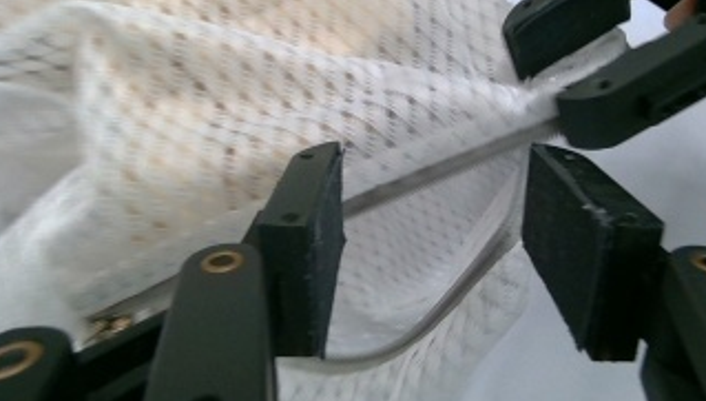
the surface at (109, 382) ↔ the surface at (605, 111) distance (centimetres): 11.3
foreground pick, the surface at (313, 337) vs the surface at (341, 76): surface at (313, 337)
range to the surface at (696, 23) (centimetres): 10.7
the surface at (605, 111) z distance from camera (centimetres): 11.1
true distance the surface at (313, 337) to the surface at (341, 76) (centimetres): 8.2
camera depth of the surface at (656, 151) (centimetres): 26.9
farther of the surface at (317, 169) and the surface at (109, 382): surface at (317, 169)
